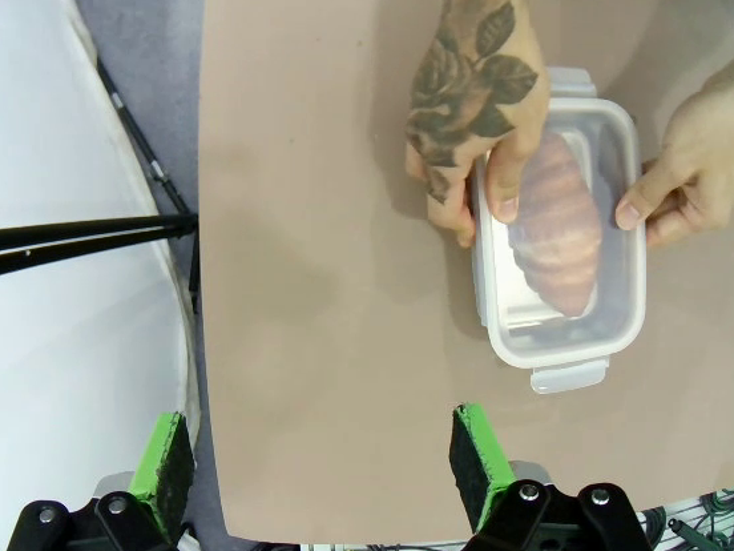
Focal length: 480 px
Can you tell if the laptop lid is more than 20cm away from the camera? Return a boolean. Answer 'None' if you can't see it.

None

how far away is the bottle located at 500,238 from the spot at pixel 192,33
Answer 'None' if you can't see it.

None

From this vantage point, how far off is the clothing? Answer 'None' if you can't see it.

None

